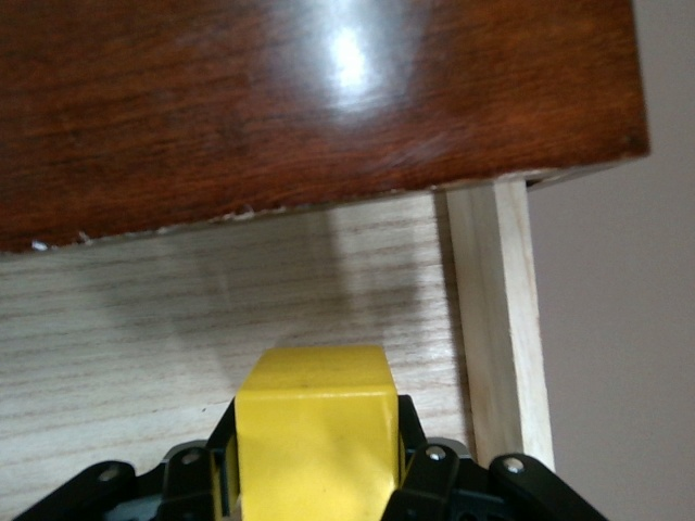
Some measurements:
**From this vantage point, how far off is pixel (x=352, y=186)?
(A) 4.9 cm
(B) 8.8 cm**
(B)

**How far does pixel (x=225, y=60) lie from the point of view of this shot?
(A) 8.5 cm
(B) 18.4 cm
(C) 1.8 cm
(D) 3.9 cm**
(A)

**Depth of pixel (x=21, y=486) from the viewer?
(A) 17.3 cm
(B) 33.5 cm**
(A)

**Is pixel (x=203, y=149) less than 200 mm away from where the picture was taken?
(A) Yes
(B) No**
(A)

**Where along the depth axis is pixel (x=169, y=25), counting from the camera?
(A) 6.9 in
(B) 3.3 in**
(B)

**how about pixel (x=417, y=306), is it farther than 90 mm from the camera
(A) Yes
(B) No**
(A)

